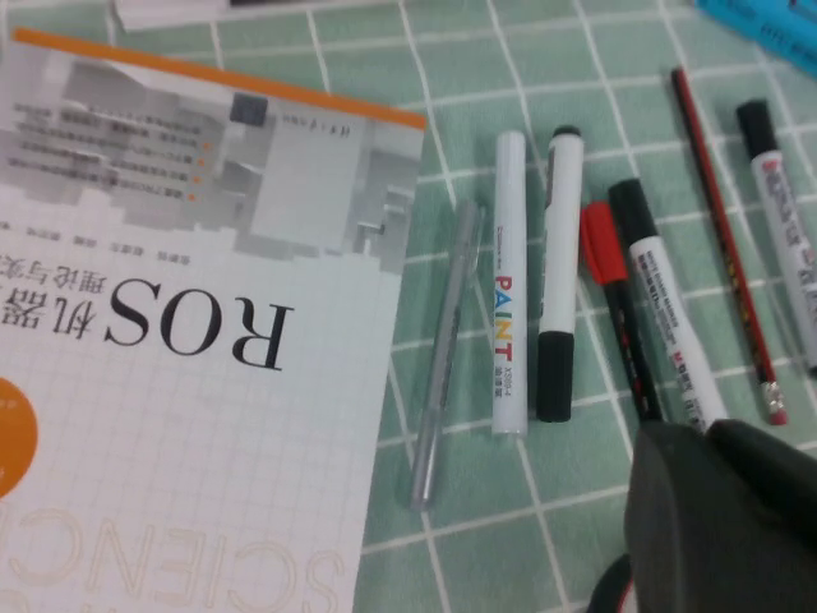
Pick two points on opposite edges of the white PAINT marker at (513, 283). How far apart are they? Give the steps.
Actual size ≈ 1.4 cm
Opposite edges: (494, 283), (526, 283)
Size in pixels = 526 - 494 = 32 px
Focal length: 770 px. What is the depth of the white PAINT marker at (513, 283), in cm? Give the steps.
Depth = focal length × actual size / size in pixels = 770 × 1.4 / 32 = 33.7 cm
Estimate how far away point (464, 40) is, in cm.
39.9
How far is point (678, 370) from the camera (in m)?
0.34
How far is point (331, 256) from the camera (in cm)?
32.8
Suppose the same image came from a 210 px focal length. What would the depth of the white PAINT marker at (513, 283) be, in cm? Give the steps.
Depth = focal length × actual size / size in pixels = 210 × 1.4 / 32 = 9.2 cm
